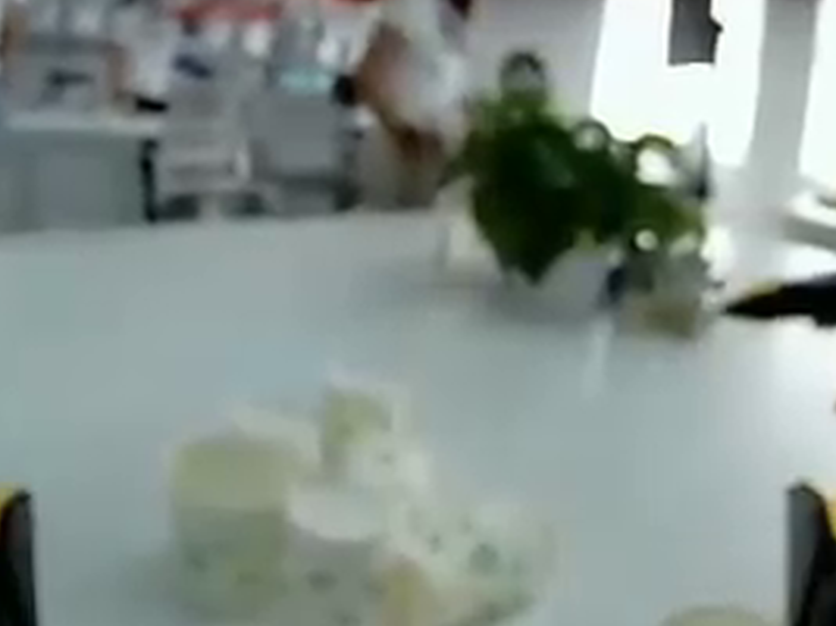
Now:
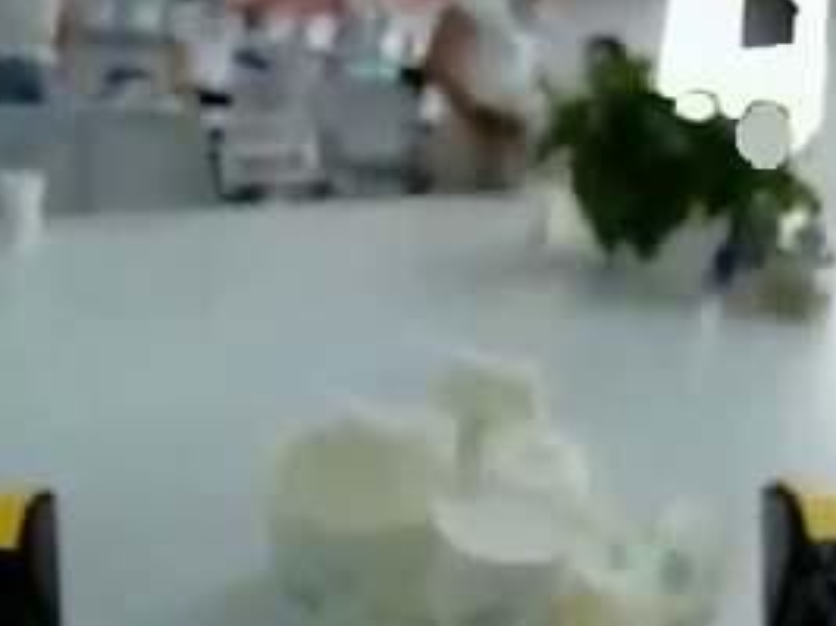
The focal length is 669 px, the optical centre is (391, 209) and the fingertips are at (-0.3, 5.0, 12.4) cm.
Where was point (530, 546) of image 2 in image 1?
[354, 528]
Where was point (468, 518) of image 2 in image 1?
[314, 505]
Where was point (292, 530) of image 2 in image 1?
[189, 512]
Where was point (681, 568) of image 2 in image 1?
[488, 556]
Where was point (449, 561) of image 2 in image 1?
[295, 538]
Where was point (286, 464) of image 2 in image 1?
[179, 462]
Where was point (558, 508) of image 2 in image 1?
[388, 501]
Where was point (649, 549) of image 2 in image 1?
[463, 538]
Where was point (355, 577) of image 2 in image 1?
[228, 547]
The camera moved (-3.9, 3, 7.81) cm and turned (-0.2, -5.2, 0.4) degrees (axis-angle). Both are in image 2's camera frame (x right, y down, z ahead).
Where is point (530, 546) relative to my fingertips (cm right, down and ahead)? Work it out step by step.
In image 1: (354, 528)
Lens distortion: too large to triangulate
Estimated depth ≈ 21.3 cm
Right of the camera ≈ 5.0 cm
Down from the camera ≈ 12.0 cm
From the fingertips = (right, down, depth) − fingertips = (5.0, 12.0, 21.3) − (-0.3, 5.0, 12.4) = (5.3, 7.0, 8.9) cm
Between the fingers? no
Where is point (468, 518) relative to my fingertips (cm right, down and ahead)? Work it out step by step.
In image 1: (314, 505)
Lens distortion: too large to triangulate
Estimated depth ≈ 22.9 cm
Right of the camera ≈ 2.9 cm
Down from the camera ≈ 11.5 cm
From the fingertips = (right, down, depth) − fingertips = (2.9, 11.5, 22.9) − (-0.3, 5.0, 12.4) = (3.2, 6.5, 10.5) cm
Between the fingers? no
